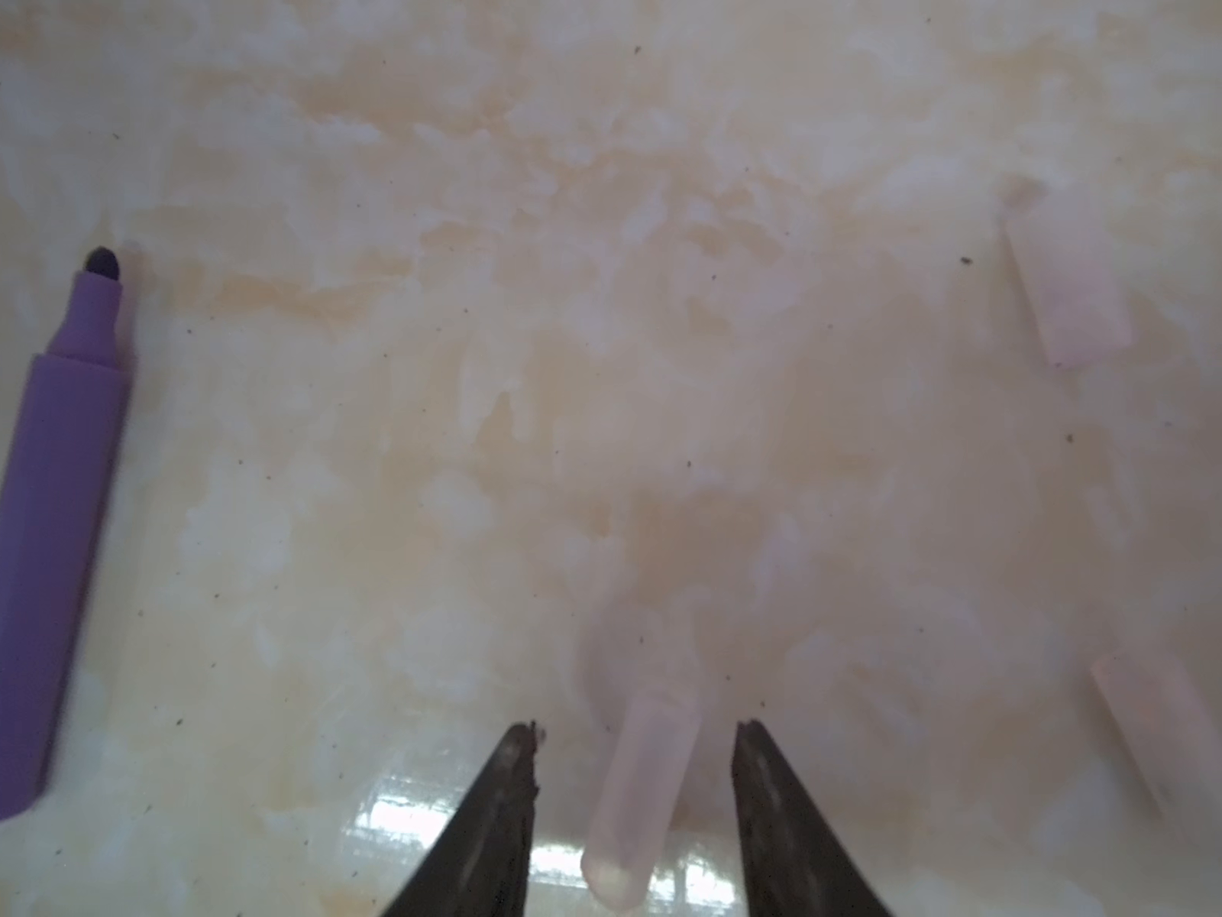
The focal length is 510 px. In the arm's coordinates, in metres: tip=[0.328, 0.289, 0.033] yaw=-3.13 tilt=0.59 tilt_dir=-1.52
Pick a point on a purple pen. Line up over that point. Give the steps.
Purple pen: at (59, 472)
Where the gripper would land: (631, 709)
Offset right in the picture ≈ -0.125 m
Offset up in the picture ≈ 0.051 m
Picture right, in the arm's axes = (cos(yaw), sin(yaw)) = (cos(-3.13), sin(-3.13)) = (-1.000, -0.012)
Picture up, in the arm's axes = (-sin(yaw), cos(yaw)) = (0.012, -1.000)
Move = offset right * picture right + offset up * picture up = -0.125 * (-1.000, -0.012) + 0.051 * (0.012, -1.000) = (0.126, -0.049) m
Target = tip + move = (0.328, 0.289) + (0.126, -0.049) = (0.454, 0.240) m
Distance to move = sqrt(0.126^2 + (-0.049)^2) = 0.135 m
Lined up to begin with (within 0.02 m)? 0.135 >= 0.02, so no
